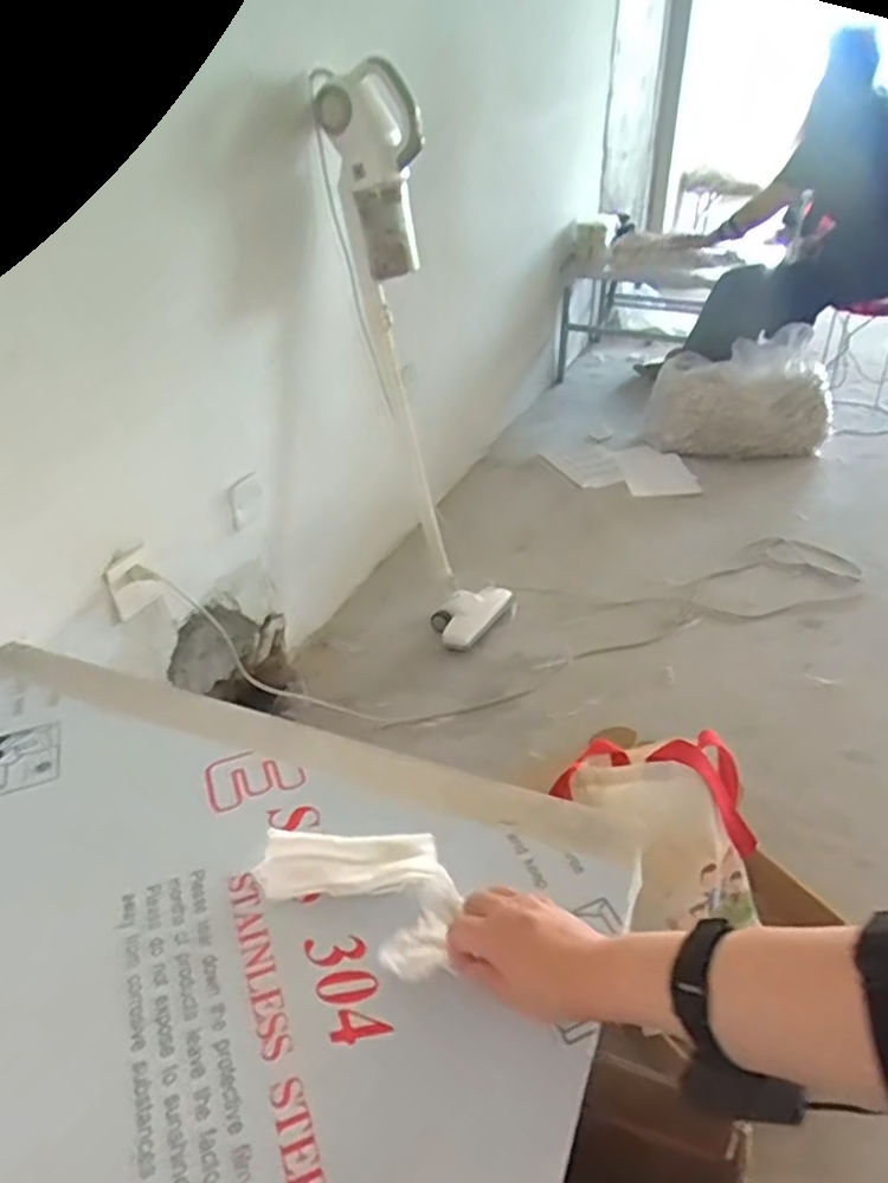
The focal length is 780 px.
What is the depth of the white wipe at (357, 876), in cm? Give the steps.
Edges: (266, 899), (463, 899)
Actual size ≈ 16.4 cm
Size in pixels = 463 - 266 = 197 px
Depth = focal length · actual size / size in pixels = 780 · 16.4 / 197 = 64.9 cm
